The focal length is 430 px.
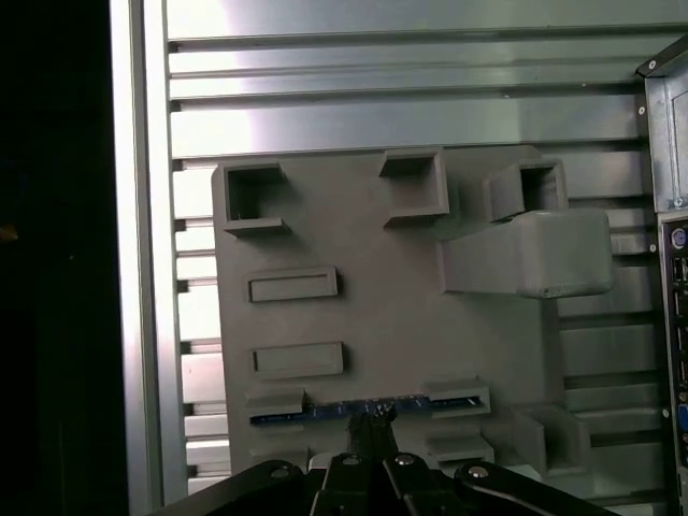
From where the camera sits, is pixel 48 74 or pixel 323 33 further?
pixel 48 74

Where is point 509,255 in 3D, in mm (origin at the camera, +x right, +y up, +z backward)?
(61, 3, -155)

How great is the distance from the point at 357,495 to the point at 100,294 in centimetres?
114.4

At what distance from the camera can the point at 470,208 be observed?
278mm

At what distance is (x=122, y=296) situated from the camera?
274 millimetres

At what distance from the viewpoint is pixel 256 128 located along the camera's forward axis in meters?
0.281

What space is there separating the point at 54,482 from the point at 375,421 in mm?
1234

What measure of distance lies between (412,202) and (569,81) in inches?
5.58

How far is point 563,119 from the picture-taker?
0.289 m

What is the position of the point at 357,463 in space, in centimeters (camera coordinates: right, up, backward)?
(0.4, -5.0, -10.6)

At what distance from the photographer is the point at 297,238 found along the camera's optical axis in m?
0.272

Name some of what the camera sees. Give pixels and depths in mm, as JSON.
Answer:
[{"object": "grey fixture", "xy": [376, 312], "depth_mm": 272}, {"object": "slatted metal table", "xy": [376, 108], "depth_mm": 284}]

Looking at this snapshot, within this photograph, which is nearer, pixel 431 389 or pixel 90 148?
pixel 431 389

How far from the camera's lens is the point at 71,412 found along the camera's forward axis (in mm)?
1043

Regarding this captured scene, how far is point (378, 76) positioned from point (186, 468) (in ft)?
0.939

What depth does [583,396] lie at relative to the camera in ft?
0.930

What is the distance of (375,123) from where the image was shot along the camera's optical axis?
0.930ft
